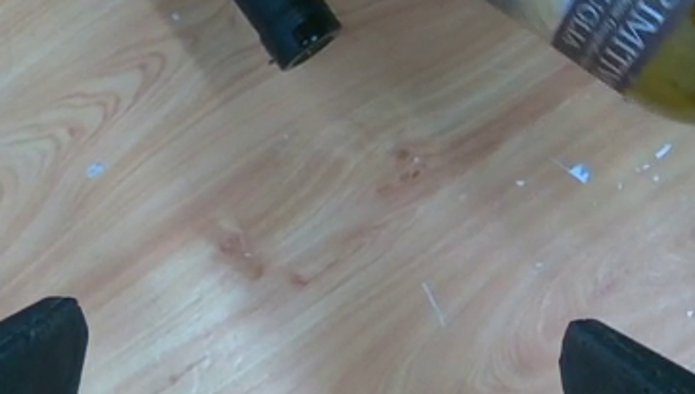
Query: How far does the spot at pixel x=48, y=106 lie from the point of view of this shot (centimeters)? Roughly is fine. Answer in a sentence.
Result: Relative to the camera, the spot at pixel x=48, y=106 sits at a depth of 40 cm.
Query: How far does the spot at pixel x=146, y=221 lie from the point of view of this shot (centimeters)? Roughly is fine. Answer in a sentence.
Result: Relative to the camera, the spot at pixel x=146, y=221 sits at a depth of 40 cm.
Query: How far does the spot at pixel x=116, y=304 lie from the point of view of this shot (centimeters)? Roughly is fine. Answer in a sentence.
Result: Relative to the camera, the spot at pixel x=116, y=304 sits at a depth of 40 cm.
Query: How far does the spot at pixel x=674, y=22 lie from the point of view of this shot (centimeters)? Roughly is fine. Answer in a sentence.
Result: Relative to the camera, the spot at pixel x=674, y=22 sits at a depth of 22 cm.
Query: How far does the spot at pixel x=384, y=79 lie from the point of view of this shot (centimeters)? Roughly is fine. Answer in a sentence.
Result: Relative to the camera, the spot at pixel x=384, y=79 sits at a depth of 40 cm.
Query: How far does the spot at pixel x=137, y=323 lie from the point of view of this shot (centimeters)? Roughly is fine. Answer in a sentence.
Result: Relative to the camera, the spot at pixel x=137, y=323 sits at a depth of 40 cm.
